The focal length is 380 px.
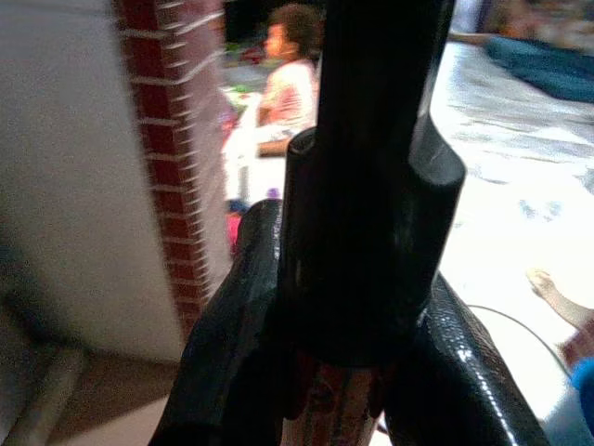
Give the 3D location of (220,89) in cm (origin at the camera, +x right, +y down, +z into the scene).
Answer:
(-11.8, -19.6, 57.1)

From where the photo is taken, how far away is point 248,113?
38.76 inches

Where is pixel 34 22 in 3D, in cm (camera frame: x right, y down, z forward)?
(-29.0, -21.6, 41.7)

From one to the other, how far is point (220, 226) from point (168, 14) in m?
0.37

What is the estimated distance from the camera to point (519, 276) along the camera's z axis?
1.14m

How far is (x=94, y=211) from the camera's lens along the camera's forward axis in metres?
0.58

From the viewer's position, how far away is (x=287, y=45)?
1422 mm

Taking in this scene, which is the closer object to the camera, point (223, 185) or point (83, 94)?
point (83, 94)

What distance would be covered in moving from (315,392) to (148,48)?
1.431ft

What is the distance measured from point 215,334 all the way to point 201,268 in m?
0.59

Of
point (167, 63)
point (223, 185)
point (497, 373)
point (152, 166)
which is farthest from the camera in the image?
point (223, 185)

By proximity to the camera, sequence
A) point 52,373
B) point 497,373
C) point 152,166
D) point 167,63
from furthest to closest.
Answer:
point 52,373
point 152,166
point 167,63
point 497,373

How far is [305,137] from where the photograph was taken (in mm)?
63

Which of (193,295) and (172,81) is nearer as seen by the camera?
(172,81)

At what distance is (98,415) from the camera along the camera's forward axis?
79.0 cm

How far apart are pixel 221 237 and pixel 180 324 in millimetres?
203

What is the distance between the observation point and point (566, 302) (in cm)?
101.2

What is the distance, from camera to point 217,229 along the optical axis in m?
0.66

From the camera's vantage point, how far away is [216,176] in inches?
24.12

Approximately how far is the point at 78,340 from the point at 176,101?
0.69 metres

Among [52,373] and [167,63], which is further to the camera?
[52,373]

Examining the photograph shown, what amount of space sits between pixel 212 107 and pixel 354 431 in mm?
524

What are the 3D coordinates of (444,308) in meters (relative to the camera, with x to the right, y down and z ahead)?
(0.024, 0.015, 0.062)
